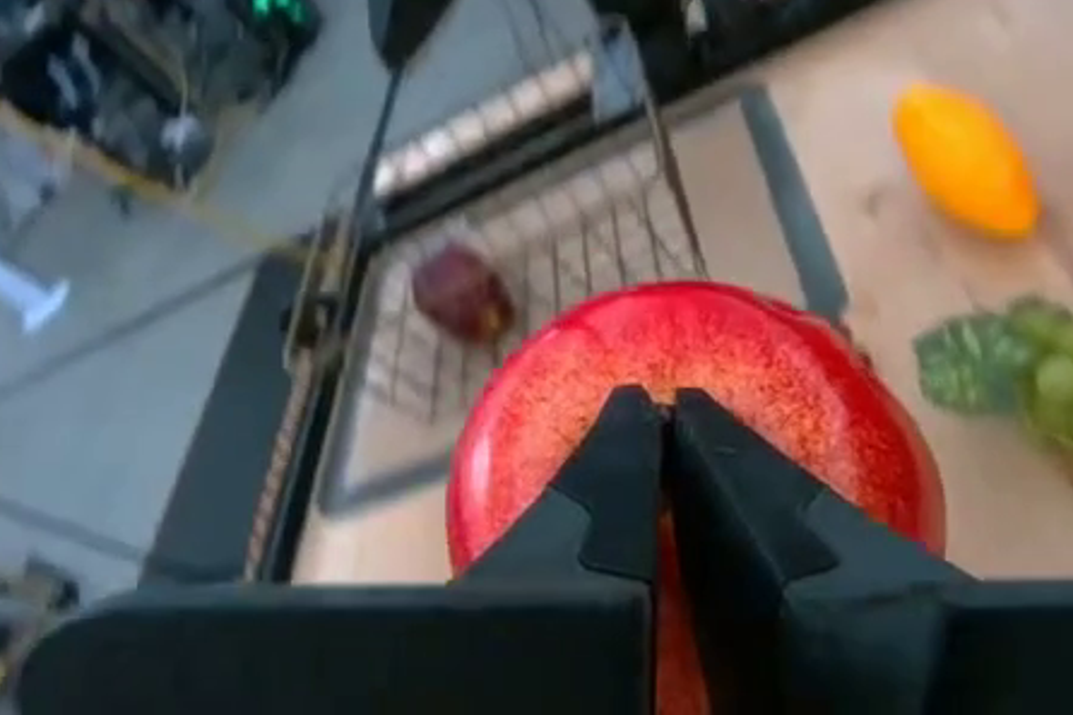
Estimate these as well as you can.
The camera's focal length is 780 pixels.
Operator: If the dark red apple at x=463, y=302 and the red round toy apple at x=682, y=333 were packed in a box in reverse order from how the photo shows them, which side would the red round toy apple at x=682, y=333 be on, right or left?
Robot: Left
Operator: Seen from the camera, does reaching the dark red apple at x=463, y=302 from its right put the hand between the red round toy apple at x=682, y=333 and the dark red apple at x=463, y=302?
Robot: Yes
